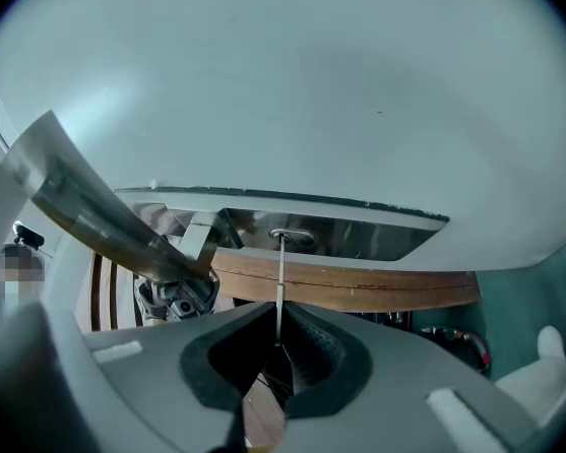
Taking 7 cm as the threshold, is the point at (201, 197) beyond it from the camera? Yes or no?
Yes
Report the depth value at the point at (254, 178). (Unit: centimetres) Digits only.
8
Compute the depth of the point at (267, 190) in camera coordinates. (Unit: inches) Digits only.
4
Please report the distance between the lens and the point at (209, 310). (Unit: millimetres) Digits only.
200
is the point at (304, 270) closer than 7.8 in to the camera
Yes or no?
No
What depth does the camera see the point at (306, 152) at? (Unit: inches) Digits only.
3
